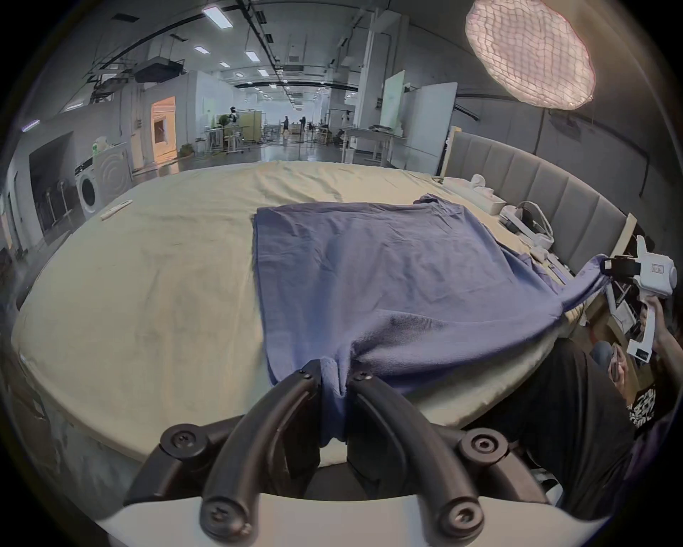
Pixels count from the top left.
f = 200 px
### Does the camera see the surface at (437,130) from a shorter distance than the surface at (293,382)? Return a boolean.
false

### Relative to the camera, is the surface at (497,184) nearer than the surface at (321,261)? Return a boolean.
false

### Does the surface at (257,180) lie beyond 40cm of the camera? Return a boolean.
true

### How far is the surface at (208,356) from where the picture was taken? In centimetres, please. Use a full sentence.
The depth of the surface at (208,356) is 15.6cm.

